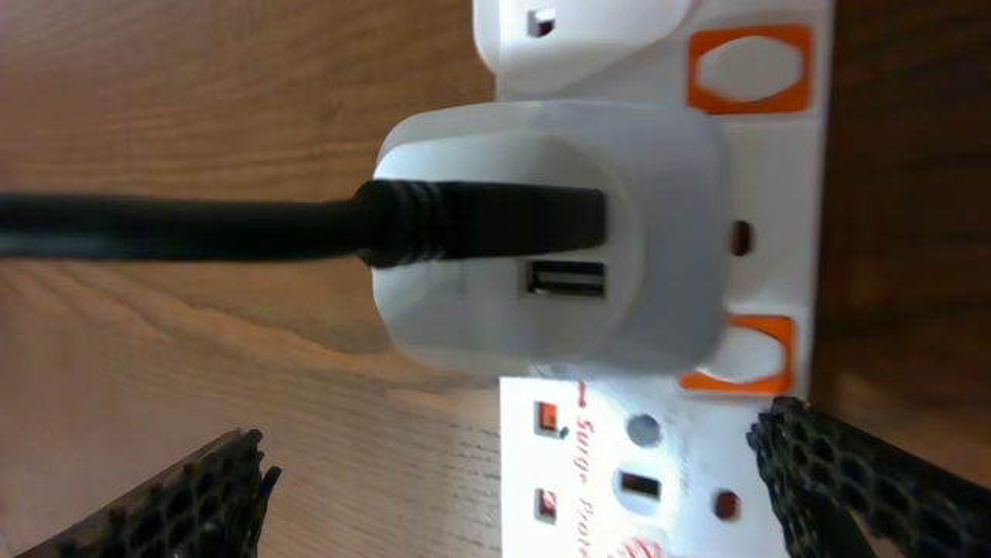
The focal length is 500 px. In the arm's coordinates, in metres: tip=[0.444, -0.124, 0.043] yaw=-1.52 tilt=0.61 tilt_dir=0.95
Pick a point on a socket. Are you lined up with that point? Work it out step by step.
Socket: at (651, 464)
Spot straight below the gripper: (546, 417)
Error right in the picture: about 0.025 m
Error up in the picture: about -0.006 m
Picture right, in the arm's axes = (cos(yaw), sin(yaw)) = (cos(-1.52), sin(-1.52)) = (0.051, -0.999)
Picture up, in the arm's axes = (-sin(yaw), cos(yaw)) = (0.999, 0.051)
Move = error right * picture right + error up * picture up = 0.025 * (0.051, -0.999) + (-0.006) * (0.999, 0.051) = (-0.005, -0.025) m
New position = tip + move = (0.444, -0.124) + (-0.005, -0.025) = (0.439, -0.149) m
Length of the move = sqrt((-0.005)^2 + (-0.025)^2) = 0.025 m
Lined up (within 0.02 m)? 0.025 >= 0.02, so no
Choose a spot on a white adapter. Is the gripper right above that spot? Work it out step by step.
White adapter: at (562, 329)
Spot straight below the gripper: (546, 417)
Error right in the picture: about 0.017 m
Error up in the picture: about 0.028 m
Picture right, in the arm's axes = (cos(yaw), sin(yaw)) = (cos(-1.52), sin(-1.52)) = (0.051, -0.999)
Picture up, in the arm's axes = (-sin(yaw), cos(yaw)) = (0.999, 0.051)
Move = error right * picture right + error up * picture up = 0.017 * (0.051, -0.999) + 0.028 * (0.999, 0.051) = (0.029, -0.016) m
New position = tip + move = (0.444, -0.124) + (0.029, -0.016) = (0.473, -0.140) m
Length of the move = sqrt(0.029^2 + (-0.016)^2) = 0.033 m
Lined up (within 0.02 m)? 0.033 >= 0.02, so no
